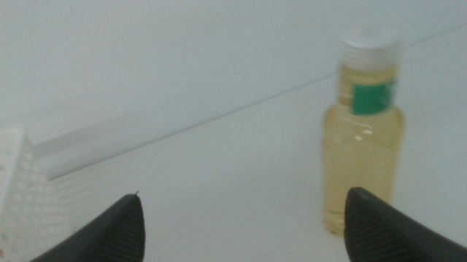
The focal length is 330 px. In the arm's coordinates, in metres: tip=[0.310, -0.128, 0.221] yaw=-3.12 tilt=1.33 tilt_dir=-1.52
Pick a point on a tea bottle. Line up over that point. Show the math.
Tea bottle: at (365, 131)
Going straight down, the gripper lands: below the image
Offset right in the image: about 0.089 m
Offset up in the image: about 0.125 m
Image right, in the arm's axes = (cos(yaw), sin(yaw)) = (cos(-3.12), sin(-3.12)) = (-1.000, -0.022)
Image up, in the arm's axes = (-sin(yaw), cos(yaw)) = (0.022, -1.000)
Move = offset right * image right + offset up * image up = 0.089 * (-1.000, -0.022) + 0.125 * (0.022, -1.000) = (-0.086, -0.127) m
Target = tip + move = (0.310, -0.128) + (-0.086, -0.127) = (0.224, -0.255) m
Length of the move = sqrt((-0.086)^2 + (-0.127)^2) = 0.153 m
Lined up already (within 0.02 m)? 0.153 >= 0.02, so no
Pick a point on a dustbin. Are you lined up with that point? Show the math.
Dustbin: at (17, 196)
Going straight down, the gripper lands: below the image
Offset right in the image: about -0.205 m
Offset up in the image: about 0.125 m
Image right, in the arm's axes = (cos(yaw), sin(yaw)) = (cos(-3.12), sin(-3.12)) = (-1.000, -0.022)
Image up, in the arm's axes = (-sin(yaw), cos(yaw)) = (0.022, -1.000)
Move = offset right * image right + offset up * image up = -0.205 * (-1.000, -0.022) + 0.125 * (0.022, -1.000) = (0.208, -0.120) m
Target = tip + move = (0.310, -0.128) + (0.208, -0.120) = (0.518, -0.248) m
Length of the move = sqrt(0.208^2 + (-0.120)^2) = 0.240 m
Lined up (within 0.02 m)? 0.240 >= 0.02, so no
